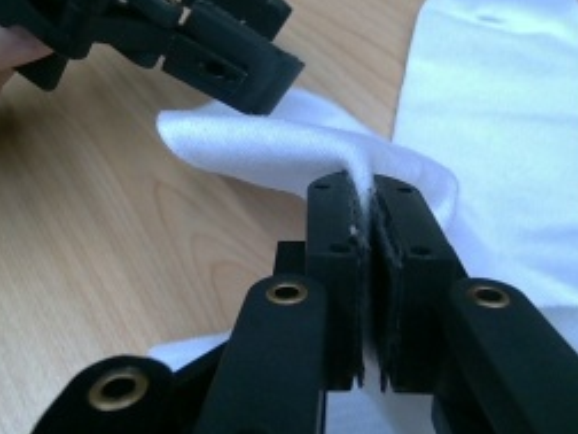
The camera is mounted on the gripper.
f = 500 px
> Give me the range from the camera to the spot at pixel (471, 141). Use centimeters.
19.9 cm
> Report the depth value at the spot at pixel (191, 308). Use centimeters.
16.9 cm
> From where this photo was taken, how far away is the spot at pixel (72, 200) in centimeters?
19.9 cm
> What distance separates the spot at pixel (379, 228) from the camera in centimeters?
9.4 cm
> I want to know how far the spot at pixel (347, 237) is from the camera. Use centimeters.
8.7 cm
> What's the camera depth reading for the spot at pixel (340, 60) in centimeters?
23.8 cm
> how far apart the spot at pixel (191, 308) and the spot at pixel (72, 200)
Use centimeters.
7.1 cm
